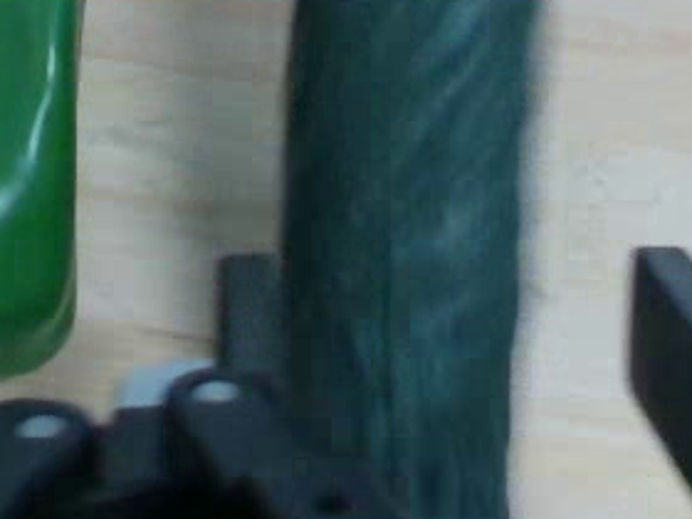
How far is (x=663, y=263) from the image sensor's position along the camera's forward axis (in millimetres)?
182

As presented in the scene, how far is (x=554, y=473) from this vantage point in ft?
0.88

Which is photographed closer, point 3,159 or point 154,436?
point 154,436

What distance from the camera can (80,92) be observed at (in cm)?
27.2

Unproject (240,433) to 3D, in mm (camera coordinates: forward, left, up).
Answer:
(137, 10, -16)

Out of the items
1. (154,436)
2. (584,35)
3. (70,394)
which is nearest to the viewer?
(154,436)

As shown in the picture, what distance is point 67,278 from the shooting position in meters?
0.22

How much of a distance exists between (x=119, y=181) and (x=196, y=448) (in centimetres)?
13.8

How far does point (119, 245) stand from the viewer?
0.871 feet

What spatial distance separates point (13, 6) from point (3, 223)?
3.1 centimetres

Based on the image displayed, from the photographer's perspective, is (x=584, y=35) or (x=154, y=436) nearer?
(x=154, y=436)

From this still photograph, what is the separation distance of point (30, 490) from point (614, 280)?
0.550ft

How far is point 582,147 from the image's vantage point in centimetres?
28.3

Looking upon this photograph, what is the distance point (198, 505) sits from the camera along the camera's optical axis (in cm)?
14.0

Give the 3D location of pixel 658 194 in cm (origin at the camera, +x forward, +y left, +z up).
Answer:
(28.2, -5.7, 1.2)

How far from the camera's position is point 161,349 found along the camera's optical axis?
262mm

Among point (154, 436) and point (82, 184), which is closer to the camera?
point (154, 436)

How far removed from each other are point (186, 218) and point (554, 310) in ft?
0.22

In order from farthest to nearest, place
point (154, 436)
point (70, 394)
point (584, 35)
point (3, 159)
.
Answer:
1. point (584, 35)
2. point (70, 394)
3. point (3, 159)
4. point (154, 436)

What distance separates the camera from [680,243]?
11.04 inches

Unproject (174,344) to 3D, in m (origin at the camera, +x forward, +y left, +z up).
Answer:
(0.262, 0.030, -0.015)

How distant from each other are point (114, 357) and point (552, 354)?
0.255 feet
